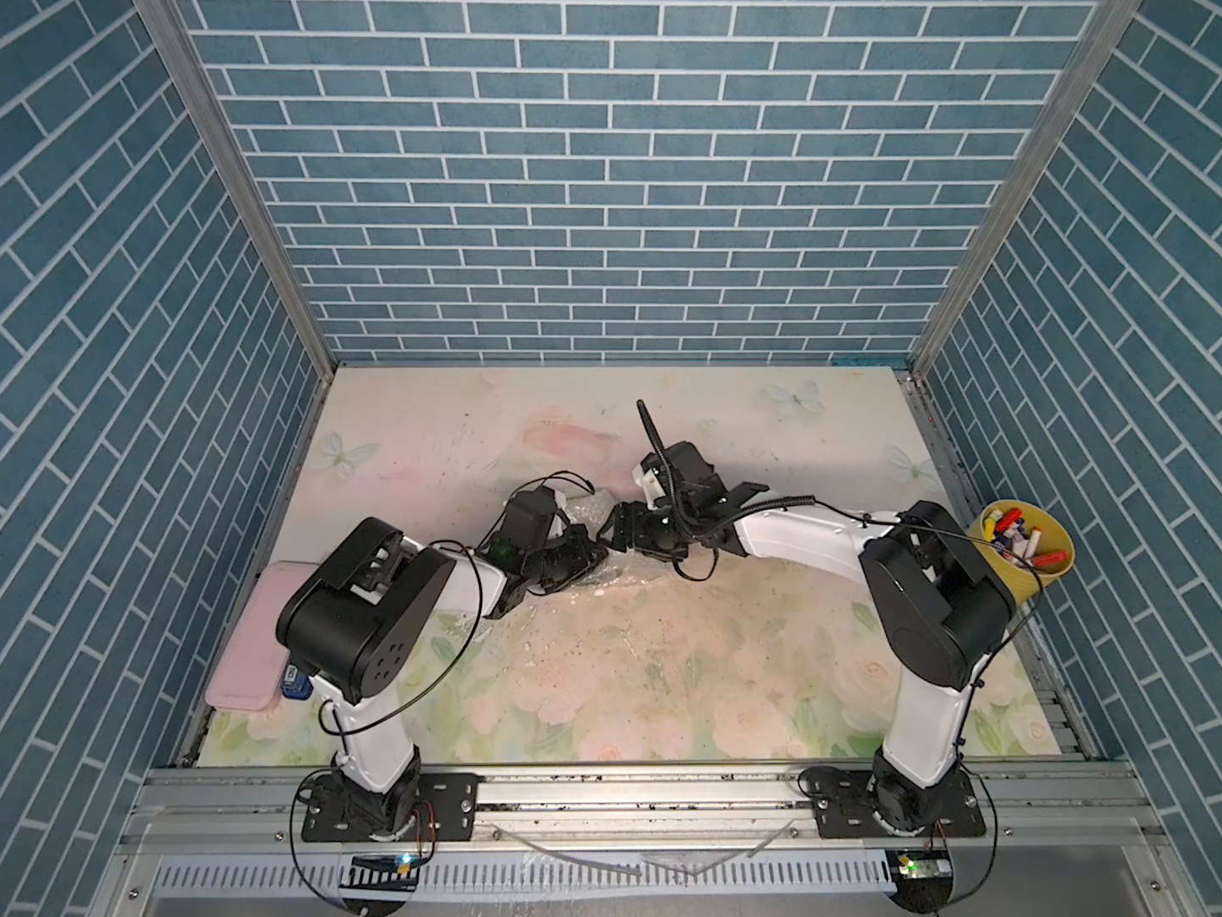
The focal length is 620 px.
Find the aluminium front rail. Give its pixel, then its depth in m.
(174, 806), 0.761 m
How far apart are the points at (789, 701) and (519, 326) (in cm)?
78.3
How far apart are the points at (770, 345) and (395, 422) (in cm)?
73.9
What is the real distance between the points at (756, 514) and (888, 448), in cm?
57.6
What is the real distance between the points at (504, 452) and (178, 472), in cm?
47.7
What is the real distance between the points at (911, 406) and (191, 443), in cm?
121.3
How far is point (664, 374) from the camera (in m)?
1.22
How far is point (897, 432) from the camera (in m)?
1.15
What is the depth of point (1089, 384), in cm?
84.3
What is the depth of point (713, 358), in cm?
127.2
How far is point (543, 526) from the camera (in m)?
0.79
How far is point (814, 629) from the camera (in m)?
0.90
